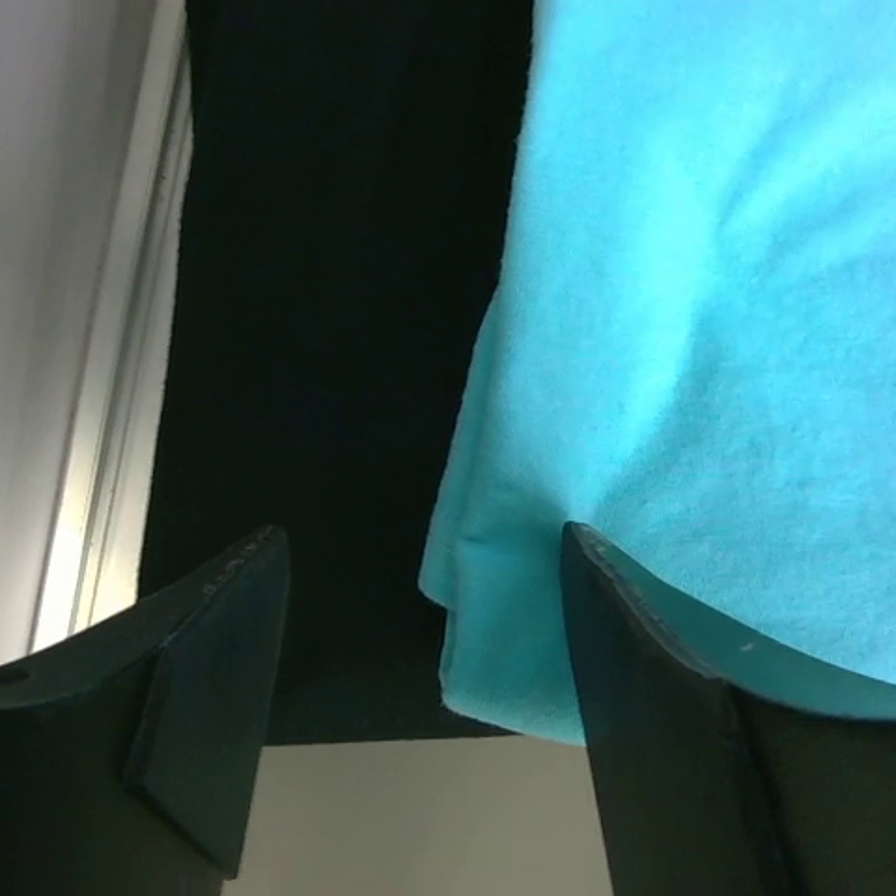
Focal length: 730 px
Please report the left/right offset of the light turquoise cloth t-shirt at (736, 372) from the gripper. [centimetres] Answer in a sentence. The side-to-side move that centers the gripper on the light turquoise cloth t-shirt at (736, 372) is 6.5 cm right.
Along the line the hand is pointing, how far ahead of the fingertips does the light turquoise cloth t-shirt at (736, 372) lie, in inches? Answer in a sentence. To be level with the light turquoise cloth t-shirt at (736, 372), the gripper must still advance 1.1 in.
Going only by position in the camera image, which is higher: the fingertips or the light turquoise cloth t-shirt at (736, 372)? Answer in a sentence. The light turquoise cloth t-shirt at (736, 372) is higher in the camera image.
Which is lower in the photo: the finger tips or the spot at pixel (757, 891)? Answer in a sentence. In the photo, the spot at pixel (757, 891) appears lower than the finger tips.
